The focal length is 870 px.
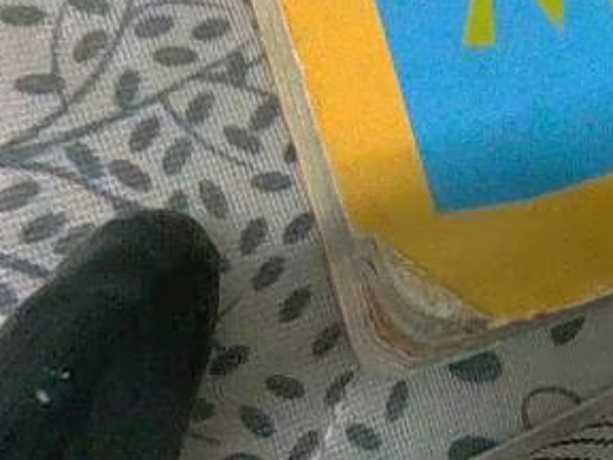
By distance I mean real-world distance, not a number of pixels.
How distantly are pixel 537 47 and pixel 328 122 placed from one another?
33 millimetres

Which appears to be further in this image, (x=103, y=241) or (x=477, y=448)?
(x=477, y=448)

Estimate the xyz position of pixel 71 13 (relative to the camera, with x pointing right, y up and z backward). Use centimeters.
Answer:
(-2.7, 2.6, -10.7)

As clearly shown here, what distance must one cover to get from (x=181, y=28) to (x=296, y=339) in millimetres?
41

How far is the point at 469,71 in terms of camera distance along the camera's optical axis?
0.378 feet

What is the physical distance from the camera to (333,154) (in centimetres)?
11.0

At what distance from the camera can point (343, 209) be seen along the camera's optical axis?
109mm

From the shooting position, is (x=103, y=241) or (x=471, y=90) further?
(x=471, y=90)

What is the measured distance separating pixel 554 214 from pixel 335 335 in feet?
0.114

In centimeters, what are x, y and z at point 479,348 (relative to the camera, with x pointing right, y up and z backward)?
(2.3, -1.6, -11.3)

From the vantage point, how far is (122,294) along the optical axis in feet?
0.270

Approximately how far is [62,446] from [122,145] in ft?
0.150

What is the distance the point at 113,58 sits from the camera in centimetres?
10.7

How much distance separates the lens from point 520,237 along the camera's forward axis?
11.3 centimetres

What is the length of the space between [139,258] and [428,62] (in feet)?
0.160

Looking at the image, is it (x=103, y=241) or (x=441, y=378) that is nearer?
(x=103, y=241)

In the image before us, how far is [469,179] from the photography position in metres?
0.113

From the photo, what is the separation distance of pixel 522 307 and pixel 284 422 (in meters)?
0.034

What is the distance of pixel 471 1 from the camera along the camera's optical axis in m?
0.118

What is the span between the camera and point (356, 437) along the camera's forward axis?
109 millimetres

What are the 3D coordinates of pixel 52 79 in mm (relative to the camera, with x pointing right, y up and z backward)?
(-29, 17, -105)
